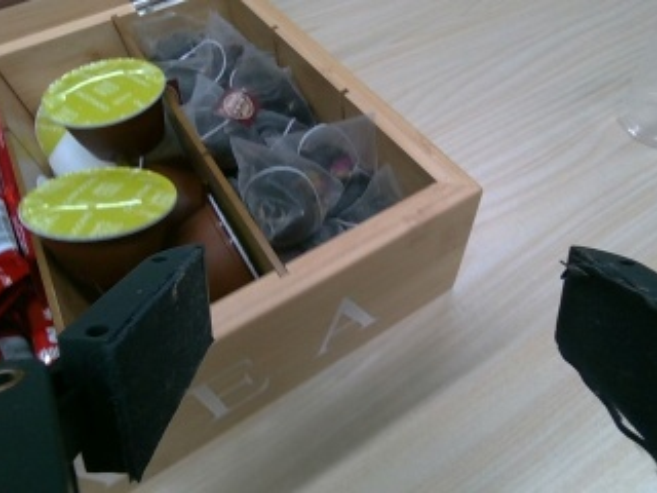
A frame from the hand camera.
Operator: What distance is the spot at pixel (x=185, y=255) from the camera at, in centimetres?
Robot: Approximately 9 centimetres.
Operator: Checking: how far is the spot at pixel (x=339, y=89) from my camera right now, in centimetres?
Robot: Approximately 20 centimetres.
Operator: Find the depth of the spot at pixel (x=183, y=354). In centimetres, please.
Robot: Approximately 8 centimetres.
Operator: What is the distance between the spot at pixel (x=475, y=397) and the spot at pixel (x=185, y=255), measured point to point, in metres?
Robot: Approximately 0.15 metres.
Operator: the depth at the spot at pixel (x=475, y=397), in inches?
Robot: Approximately 8 inches.
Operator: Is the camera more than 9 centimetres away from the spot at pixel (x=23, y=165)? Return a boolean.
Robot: True
